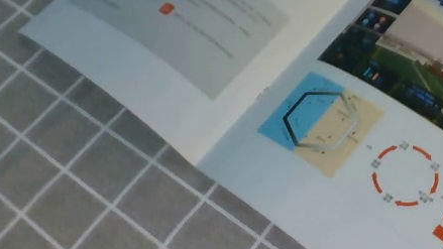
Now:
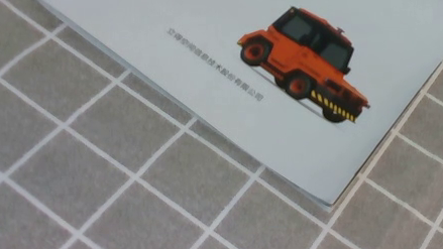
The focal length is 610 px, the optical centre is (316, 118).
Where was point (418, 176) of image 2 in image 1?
out of view
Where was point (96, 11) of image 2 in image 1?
[241, 172]
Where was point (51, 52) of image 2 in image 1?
[208, 220]
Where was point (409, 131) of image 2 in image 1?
out of view
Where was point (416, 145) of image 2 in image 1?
out of view
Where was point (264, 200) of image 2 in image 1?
out of view
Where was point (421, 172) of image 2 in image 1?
out of view
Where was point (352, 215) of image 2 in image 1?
out of view
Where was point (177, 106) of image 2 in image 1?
out of view
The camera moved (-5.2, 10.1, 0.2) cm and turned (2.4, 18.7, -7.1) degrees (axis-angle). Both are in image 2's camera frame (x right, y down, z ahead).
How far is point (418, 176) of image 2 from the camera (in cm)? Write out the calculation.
Same point in image 1: out of view, so can't triangulate
Depth ≈ 35.3 cm
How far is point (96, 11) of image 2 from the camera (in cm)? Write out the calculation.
Same point in image 1: (241, 172)
Lens distortion: small
Corrected for the turn = (241, 172) rotated by (-2.4, -18.7, 7.1) degrees = (13, 181)
Disparity in y = 181 − 11 = 170 px
Pixels from centre = 181 − 118 = 63 px
Depth = (focal length × move down − pixels from centre × move ahead) / disparity = (610 × 10.1 − 63 × 0.2) / 170 = (6161 − 12.6) / 170 = 6148.4 / 170 = 36.2 cm
